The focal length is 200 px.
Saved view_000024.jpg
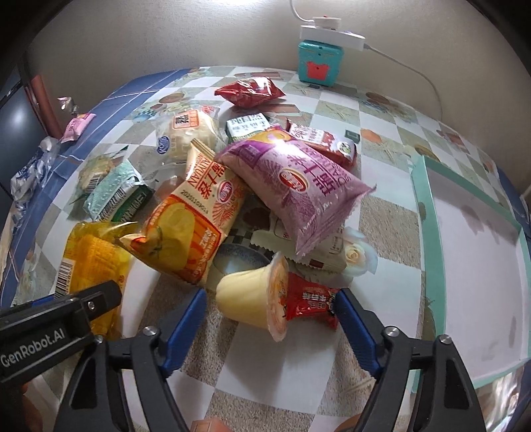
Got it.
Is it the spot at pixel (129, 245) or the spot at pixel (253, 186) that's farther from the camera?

spot at pixel (253, 186)

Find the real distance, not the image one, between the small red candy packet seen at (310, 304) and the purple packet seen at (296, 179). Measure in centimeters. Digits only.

7.3

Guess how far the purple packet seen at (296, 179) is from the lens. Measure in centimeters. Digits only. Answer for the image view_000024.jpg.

10.5

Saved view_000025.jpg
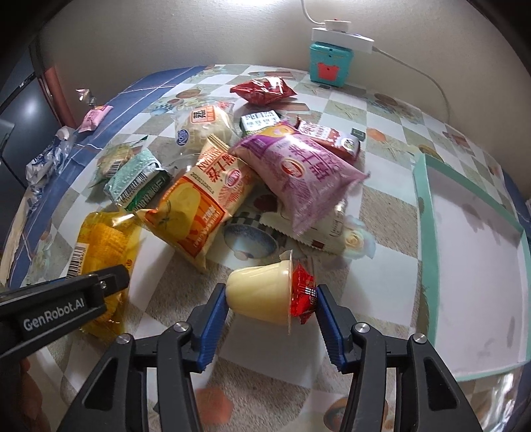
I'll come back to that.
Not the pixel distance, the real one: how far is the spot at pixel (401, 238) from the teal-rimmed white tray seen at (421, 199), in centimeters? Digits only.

5.4

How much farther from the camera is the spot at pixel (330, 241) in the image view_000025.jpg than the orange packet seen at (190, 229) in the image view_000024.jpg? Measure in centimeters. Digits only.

3.3

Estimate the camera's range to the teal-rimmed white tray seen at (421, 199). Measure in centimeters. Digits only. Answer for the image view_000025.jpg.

16.4

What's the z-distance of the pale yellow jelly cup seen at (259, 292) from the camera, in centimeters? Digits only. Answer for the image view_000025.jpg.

9.8

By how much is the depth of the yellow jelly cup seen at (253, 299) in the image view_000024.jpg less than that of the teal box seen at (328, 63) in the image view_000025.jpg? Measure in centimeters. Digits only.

17.4

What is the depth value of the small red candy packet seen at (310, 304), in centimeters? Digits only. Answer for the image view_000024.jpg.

11.7

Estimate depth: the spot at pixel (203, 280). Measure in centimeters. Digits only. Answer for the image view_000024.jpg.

12.2

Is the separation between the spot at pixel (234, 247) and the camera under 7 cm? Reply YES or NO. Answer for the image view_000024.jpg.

NO

